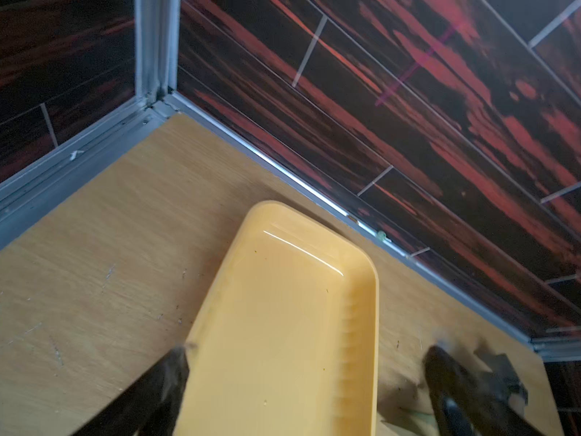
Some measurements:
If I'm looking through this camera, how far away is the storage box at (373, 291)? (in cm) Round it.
41
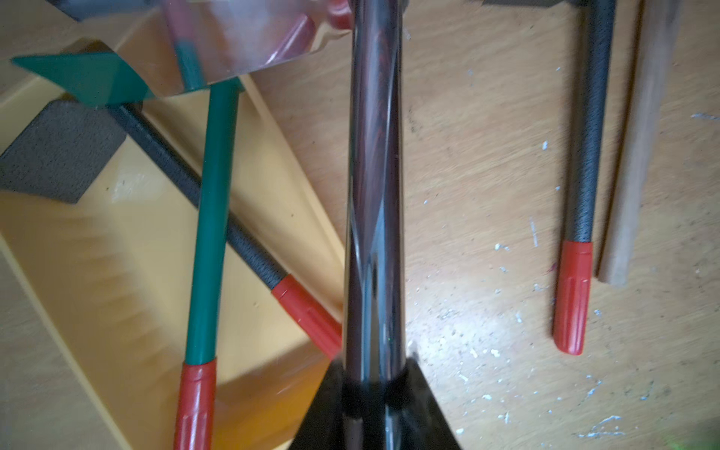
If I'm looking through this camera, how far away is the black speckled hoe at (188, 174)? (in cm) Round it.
23
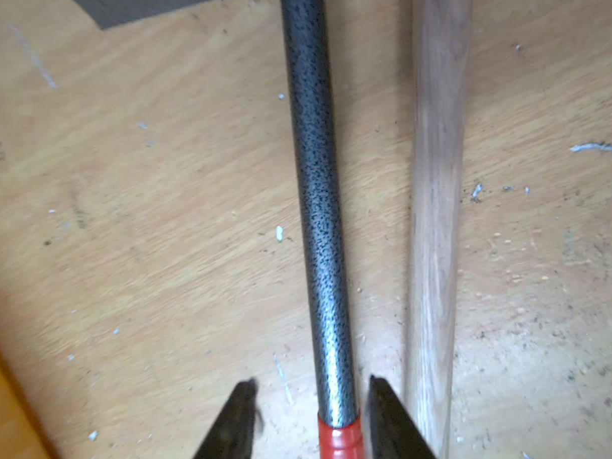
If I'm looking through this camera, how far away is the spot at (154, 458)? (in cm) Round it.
25
